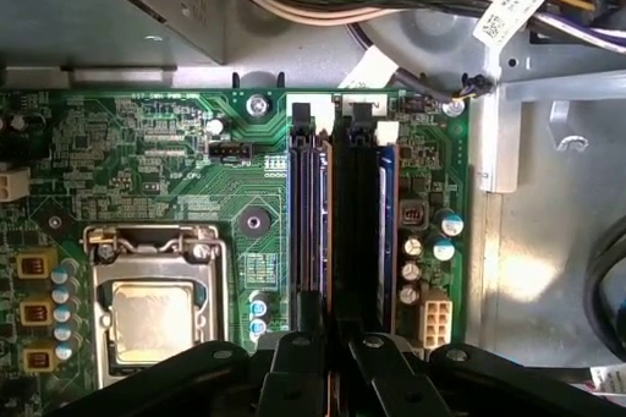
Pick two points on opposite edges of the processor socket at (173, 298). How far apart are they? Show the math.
Physical size ≈ 5.0 cm
Edge pixels: (93, 307), (226, 293)
Size in pixels = √((226 - 93)² + (307 - 293)²) = 134 px
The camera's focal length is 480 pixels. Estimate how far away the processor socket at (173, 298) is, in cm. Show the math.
Distance = focal length × physical size / size in pixels = 480 × 5.0 / 134 = 17.9 cm
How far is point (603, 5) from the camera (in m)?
0.157
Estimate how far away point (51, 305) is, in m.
0.178
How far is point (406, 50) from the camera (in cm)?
18.5
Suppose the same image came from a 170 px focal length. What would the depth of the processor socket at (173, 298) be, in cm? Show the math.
Distance = focal length × physical size / size in pixels = 170 × 5.0 / 134 = 6.3 cm
